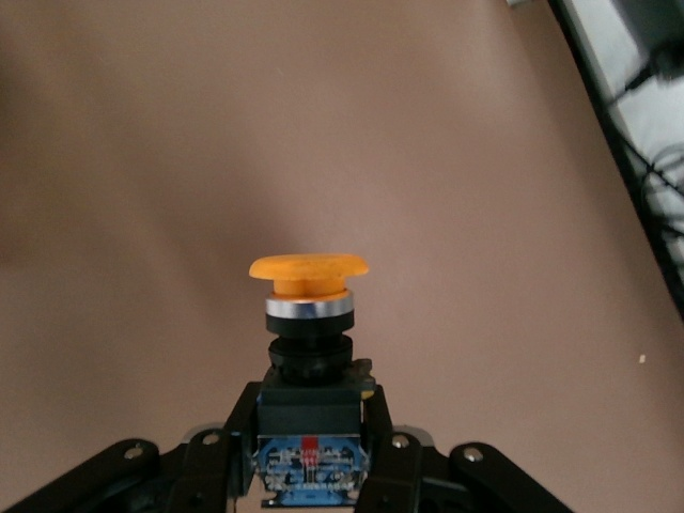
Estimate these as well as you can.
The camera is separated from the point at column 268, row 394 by 12.8 cm.
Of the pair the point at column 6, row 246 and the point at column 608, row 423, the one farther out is the point at column 608, row 423.
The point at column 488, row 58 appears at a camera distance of 41.3 cm.
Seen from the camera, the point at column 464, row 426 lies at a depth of 44.0 cm.
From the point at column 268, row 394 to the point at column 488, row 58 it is 41.1 cm.
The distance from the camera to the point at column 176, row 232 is 40.2 cm.
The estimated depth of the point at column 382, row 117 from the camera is 40.9 cm.
